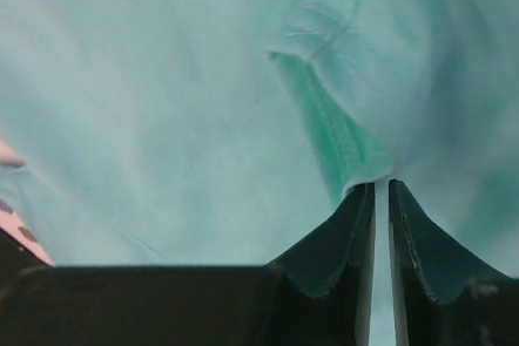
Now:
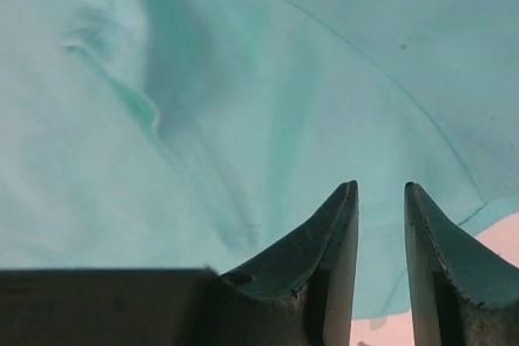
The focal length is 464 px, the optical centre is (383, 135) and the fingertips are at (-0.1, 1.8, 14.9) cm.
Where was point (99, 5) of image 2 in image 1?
[340, 5]
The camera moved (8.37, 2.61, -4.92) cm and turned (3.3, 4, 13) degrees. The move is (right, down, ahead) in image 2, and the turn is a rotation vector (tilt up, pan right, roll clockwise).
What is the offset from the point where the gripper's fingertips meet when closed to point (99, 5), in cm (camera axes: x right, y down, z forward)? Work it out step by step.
In image 1: (340, 5)
Lens distortion: small
Without the rotation = (340, 5) rotated by (-3.3, -4, -13) degrees = (283, 48)
Disparity in x = 283 - 99 = 184 px
Pixels from centre = 283 - 383 = -100 px
Depth = (focal length * move right - pixels from centre * move ahead) / disparity = (464 * 8.37 - (-100) * (-4.92)) / 184 = (3883.68 - 492) / 184 = 3391.68 / 184 = 18.4 cm
Right of the camera ~ -11.5 cm
Down from the camera ~ -5.2 cm
From the fingertips = (right, down, depth) - fingertips = (-11.5, -5.2, 18.4) - (-0.1, 1.8, 14.9) = (-11.4, -7.0, 3.5) cm
Between the fingers? no
